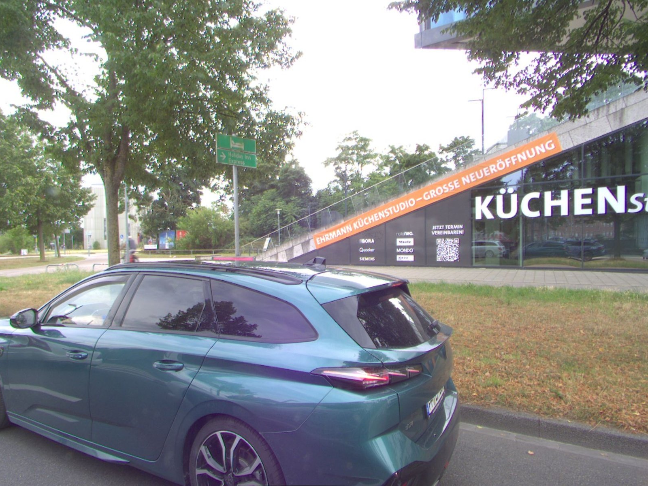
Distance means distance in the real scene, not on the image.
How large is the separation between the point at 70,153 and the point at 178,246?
4559 cm

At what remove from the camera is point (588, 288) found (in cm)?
1150

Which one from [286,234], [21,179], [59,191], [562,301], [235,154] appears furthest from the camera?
[286,234]

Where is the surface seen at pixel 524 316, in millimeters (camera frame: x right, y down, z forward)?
(3657, 1296, 7506)

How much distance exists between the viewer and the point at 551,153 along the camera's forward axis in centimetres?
1621

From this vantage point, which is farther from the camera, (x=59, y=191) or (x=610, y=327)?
(x=59, y=191)

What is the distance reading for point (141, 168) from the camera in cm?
882

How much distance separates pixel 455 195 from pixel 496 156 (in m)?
2.20

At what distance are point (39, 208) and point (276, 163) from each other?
34247 mm

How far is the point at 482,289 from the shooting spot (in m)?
10.4

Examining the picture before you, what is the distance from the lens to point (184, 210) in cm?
5939

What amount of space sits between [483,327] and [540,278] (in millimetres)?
8444

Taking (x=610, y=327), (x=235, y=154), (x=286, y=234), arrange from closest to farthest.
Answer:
(x=235, y=154) < (x=610, y=327) < (x=286, y=234)

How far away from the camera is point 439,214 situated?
18529mm

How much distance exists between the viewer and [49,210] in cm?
3339

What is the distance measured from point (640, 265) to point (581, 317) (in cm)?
989

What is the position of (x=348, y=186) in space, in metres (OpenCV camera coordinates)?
(3.22, -7.43, 54.76)

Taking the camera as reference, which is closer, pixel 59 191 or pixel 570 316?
pixel 570 316

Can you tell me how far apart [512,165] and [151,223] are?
53.8 metres

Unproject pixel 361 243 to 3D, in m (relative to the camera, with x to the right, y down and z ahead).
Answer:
(1.88, 0.01, 20.62)

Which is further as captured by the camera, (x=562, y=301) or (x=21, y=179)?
(x=21, y=179)

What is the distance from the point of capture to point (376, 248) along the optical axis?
66.3 ft

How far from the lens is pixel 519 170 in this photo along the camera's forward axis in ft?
55.1
